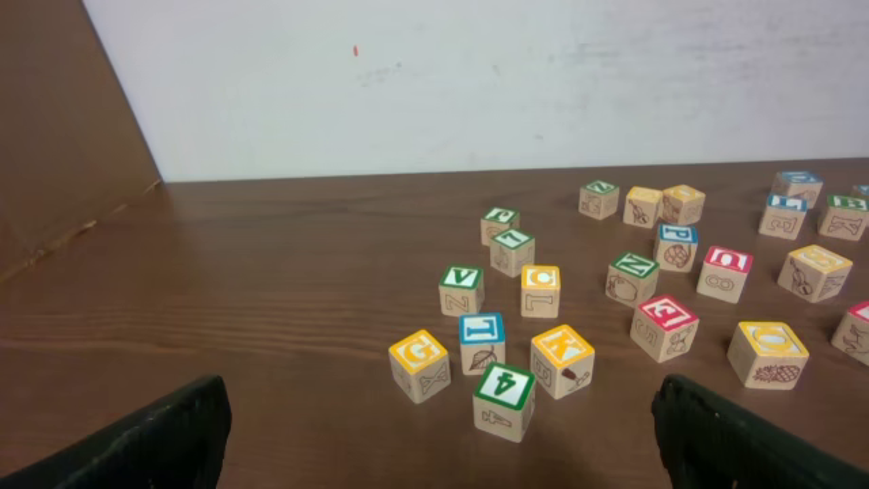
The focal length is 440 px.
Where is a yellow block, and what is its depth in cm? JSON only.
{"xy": [562, 345], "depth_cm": 28.6}
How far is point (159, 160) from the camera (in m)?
0.672
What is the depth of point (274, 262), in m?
0.457
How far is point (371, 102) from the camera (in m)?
0.586
